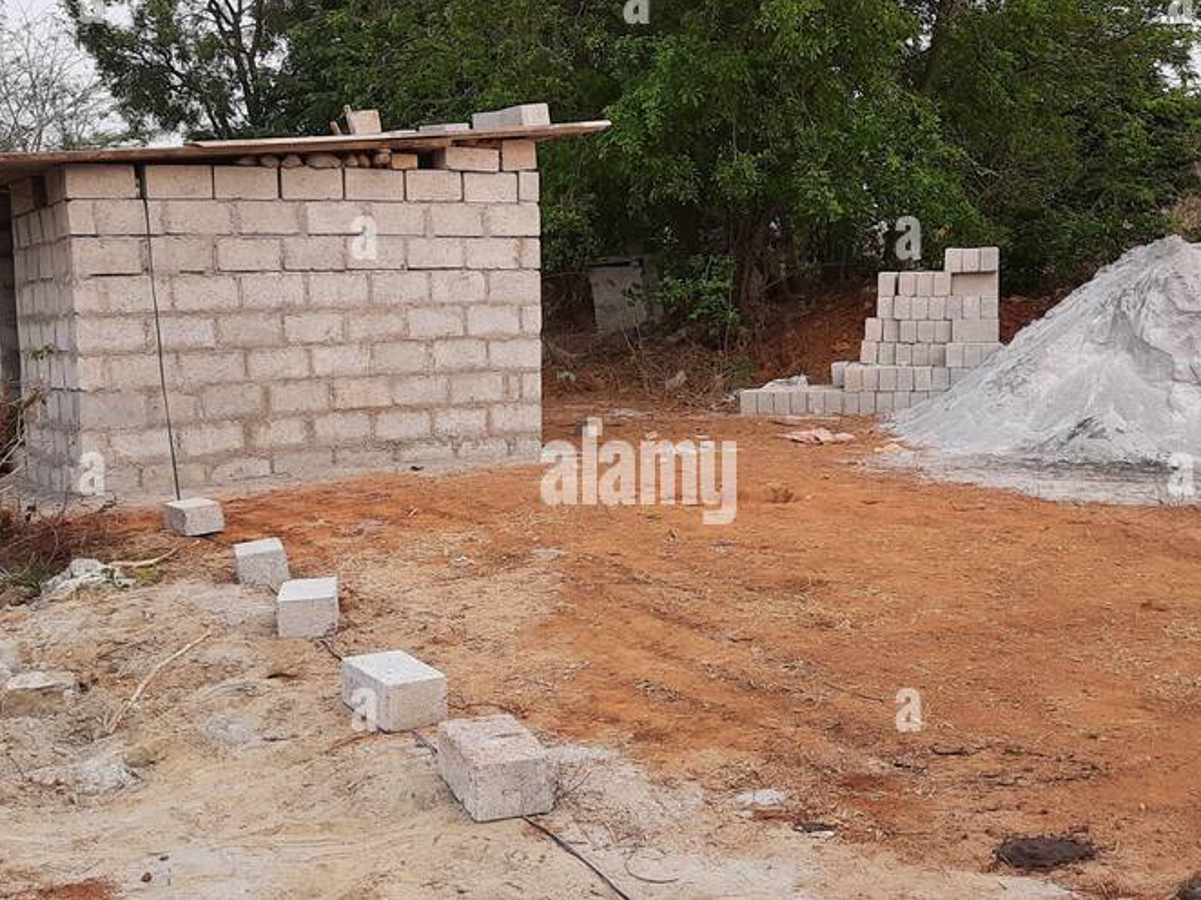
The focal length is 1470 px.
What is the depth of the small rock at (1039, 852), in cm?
446.5
